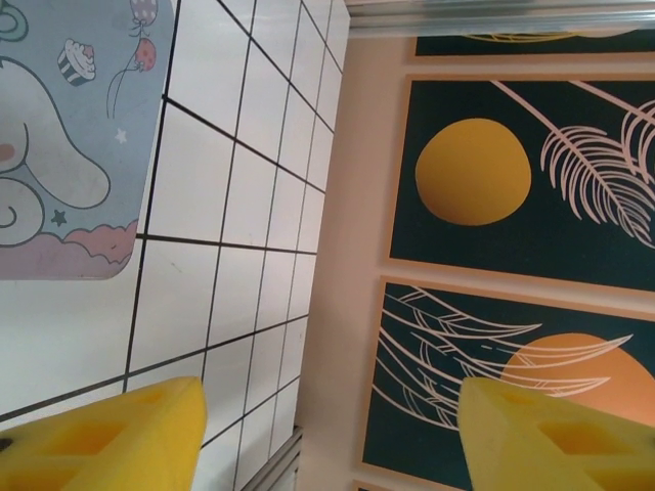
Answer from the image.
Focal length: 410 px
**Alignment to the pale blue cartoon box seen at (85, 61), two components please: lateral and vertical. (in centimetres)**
8.7 cm to the left, then 6.8 cm up.

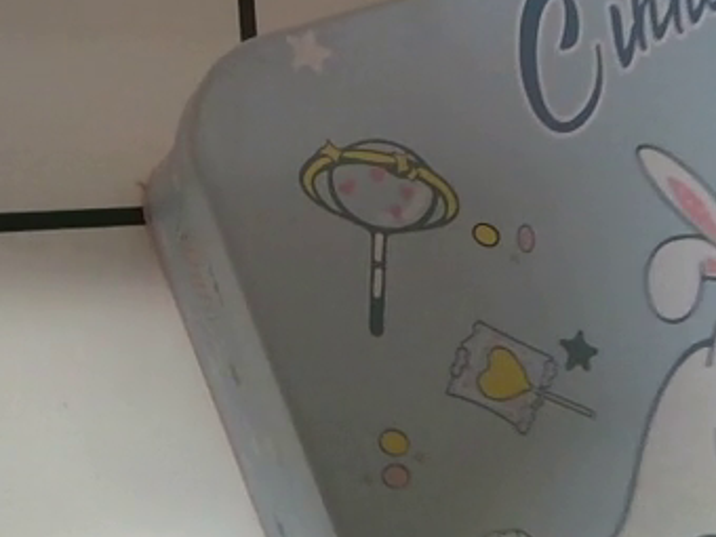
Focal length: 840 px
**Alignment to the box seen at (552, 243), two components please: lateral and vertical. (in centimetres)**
3.2 cm to the right, then 1.4 cm up.

